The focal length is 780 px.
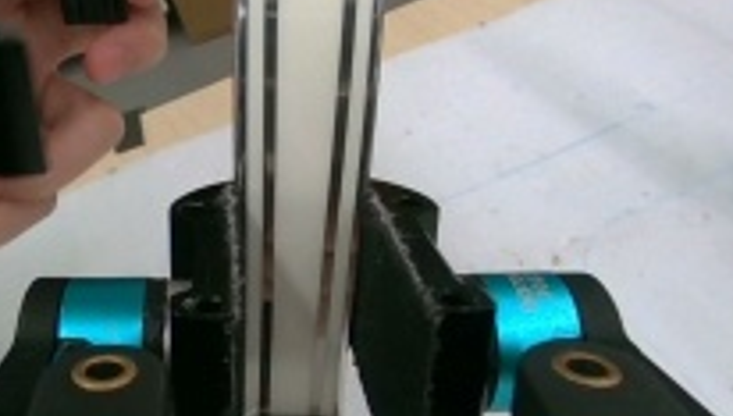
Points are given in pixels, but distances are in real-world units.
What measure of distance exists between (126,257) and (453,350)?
1.158 feet

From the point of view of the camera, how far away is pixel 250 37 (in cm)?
8.4

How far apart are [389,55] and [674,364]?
0.298m

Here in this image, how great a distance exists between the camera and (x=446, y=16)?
567 mm

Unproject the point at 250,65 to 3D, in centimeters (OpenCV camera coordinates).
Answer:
(-1.3, -1.6, 8.5)

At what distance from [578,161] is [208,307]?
0.348m

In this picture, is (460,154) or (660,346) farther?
(460,154)

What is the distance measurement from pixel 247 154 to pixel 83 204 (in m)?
0.387

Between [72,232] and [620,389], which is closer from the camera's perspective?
[620,389]

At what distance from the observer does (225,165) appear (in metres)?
0.448

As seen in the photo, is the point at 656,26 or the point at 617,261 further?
the point at 656,26

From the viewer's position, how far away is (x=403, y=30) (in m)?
0.561

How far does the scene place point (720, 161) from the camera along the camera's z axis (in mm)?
389

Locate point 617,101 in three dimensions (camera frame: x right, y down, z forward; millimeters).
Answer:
(126, -55, 434)

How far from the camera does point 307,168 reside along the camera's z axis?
0.288 feet

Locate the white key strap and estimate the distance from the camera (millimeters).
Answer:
[311, 62], 85 millimeters

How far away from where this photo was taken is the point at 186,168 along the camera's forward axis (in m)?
0.453

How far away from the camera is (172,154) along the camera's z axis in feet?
1.529
